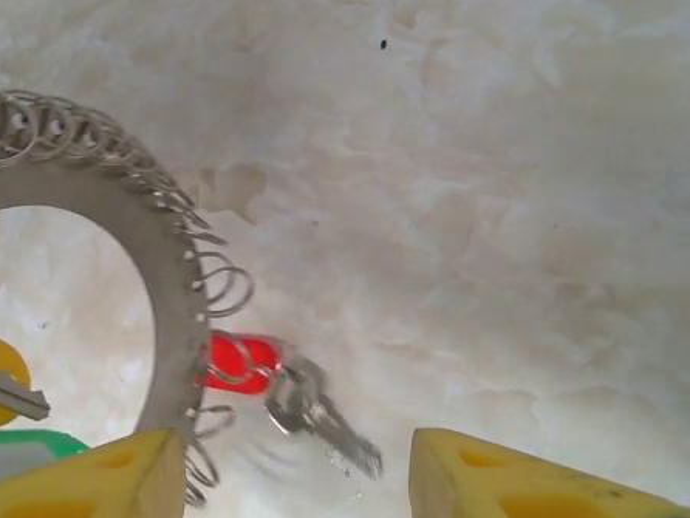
<question>Let me know whether the red-tagged key seen at column 245, row 361 is farther from the camera than 400 millimeters. Return a boolean.</question>
<answer>False</answer>
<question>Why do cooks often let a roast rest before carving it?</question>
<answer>Resting helps the meat hold on to its juices when it is cut.</answer>
<question>Of the spot at column 271, row 492 and the spot at column 122, row 214, which one is farther from the camera?</question>
<answer>The spot at column 271, row 492</answer>
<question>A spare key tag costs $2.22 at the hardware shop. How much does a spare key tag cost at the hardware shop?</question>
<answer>A spare key tag costs $2.22.</answer>
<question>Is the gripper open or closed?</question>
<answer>It is open</answer>
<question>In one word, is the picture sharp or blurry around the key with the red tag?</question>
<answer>Blurry</answer>
<question>What is the distance between the camera and the spot at column 399, row 432?</question>
<answer>221 millimeters</answer>
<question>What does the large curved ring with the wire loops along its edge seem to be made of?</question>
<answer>Grey metal</answer>
